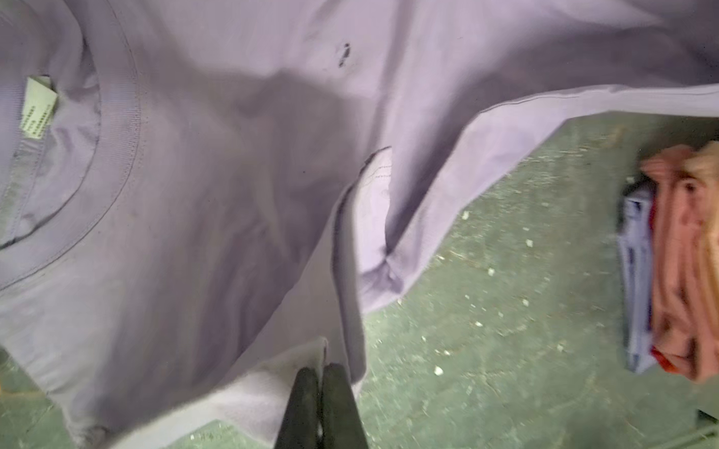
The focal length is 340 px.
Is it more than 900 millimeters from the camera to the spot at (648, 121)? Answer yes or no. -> no
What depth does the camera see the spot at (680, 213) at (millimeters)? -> The depth is 373 millimeters.
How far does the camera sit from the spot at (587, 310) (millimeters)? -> Estimated at 409 millimeters.
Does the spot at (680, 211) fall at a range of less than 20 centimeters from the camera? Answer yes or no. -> no
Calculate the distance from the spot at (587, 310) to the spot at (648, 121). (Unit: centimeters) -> About 20.1 centimeters.
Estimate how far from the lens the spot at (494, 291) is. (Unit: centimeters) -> 34.1 centimeters, roughly.
